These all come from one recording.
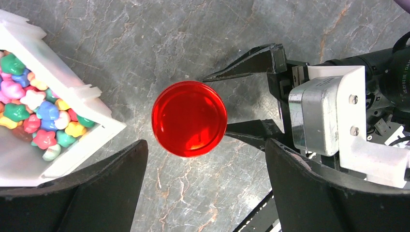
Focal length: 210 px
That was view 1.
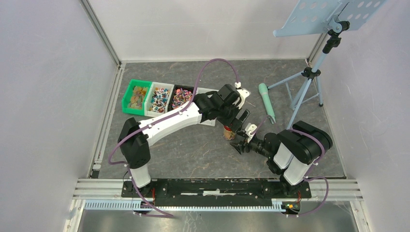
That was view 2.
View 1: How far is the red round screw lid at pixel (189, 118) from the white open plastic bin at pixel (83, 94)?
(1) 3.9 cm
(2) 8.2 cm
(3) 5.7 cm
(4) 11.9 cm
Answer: (4)
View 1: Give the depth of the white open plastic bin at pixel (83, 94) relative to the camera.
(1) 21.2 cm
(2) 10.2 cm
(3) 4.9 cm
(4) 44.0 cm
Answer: (1)
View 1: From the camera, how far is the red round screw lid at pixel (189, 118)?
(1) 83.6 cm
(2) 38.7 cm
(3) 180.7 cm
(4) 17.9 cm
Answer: (4)
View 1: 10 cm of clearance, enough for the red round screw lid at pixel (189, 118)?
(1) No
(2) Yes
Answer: (2)
